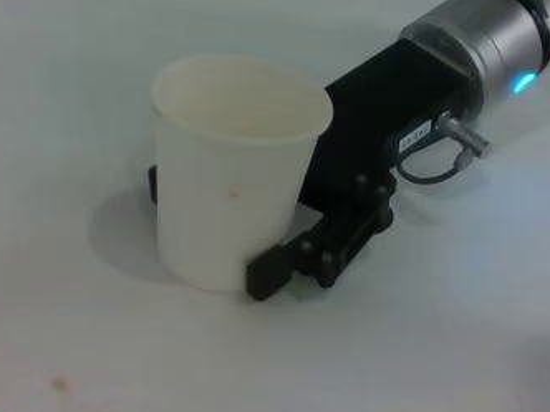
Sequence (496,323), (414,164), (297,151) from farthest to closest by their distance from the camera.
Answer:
(414,164) > (496,323) > (297,151)

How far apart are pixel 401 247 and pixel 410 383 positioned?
3.49 inches

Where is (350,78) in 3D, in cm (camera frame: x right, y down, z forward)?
(3.6, -6.1, 47.8)

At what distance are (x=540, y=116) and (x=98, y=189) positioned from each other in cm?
28.1

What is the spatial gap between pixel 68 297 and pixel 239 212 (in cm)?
7.7

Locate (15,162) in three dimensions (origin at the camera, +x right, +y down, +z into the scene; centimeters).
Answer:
(-12.4, -2.0, 47.7)

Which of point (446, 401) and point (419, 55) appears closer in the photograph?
point (446, 401)

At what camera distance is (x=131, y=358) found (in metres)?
0.39

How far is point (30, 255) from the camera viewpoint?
0.42 m

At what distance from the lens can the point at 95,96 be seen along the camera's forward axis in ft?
1.77

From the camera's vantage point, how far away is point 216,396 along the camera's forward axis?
1.241ft

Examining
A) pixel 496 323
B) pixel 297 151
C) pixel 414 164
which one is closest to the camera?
pixel 297 151

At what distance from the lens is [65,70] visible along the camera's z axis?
0.56m

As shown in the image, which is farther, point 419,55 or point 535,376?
point 419,55

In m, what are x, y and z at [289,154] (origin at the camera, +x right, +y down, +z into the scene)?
(0.005, -0.020, 0.388)

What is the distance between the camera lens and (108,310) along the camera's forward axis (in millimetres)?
404

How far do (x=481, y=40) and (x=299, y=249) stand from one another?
0.14 metres

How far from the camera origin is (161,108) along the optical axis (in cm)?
39.0

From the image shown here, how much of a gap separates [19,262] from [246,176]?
10.7cm

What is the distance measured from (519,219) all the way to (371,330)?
0.13 meters

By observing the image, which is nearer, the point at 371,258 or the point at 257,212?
the point at 257,212

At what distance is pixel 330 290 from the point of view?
441 millimetres

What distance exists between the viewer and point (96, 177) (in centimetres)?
47.8
